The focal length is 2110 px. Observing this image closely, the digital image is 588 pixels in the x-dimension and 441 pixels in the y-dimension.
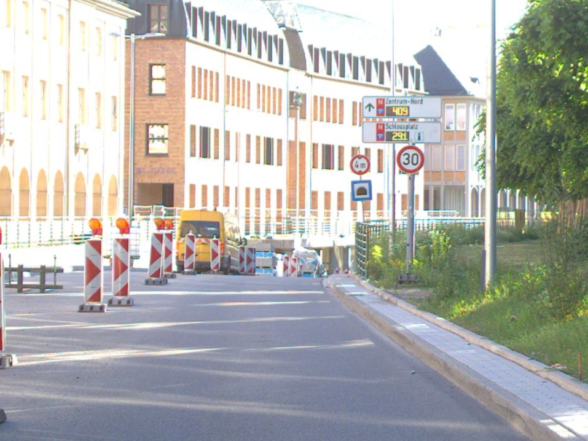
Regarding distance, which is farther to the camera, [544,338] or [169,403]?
[544,338]

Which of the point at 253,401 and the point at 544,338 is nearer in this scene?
the point at 253,401

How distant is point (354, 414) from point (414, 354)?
277 inches

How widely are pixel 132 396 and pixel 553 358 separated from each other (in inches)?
154

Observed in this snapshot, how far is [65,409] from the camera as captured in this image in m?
16.3

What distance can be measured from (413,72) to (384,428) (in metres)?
41.5

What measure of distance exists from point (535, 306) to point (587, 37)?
26757 millimetres

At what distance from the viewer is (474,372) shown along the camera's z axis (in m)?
18.9

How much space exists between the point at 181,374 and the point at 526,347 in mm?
3361

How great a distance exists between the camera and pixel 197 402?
1738 centimetres

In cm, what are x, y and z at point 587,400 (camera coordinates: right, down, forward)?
(217, 132, 1546)

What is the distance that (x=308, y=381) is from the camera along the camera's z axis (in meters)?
19.5

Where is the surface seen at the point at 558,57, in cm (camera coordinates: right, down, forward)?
(668, -409, 5299)

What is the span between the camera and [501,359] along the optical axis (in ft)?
64.7

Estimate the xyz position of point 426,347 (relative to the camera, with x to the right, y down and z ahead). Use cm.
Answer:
(150, 144, 2385)

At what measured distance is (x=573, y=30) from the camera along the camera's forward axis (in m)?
50.7

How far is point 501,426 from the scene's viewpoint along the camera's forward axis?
49.3 feet

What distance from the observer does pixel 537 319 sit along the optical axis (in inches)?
917

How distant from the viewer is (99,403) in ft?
57.3

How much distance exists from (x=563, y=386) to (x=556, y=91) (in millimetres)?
42286
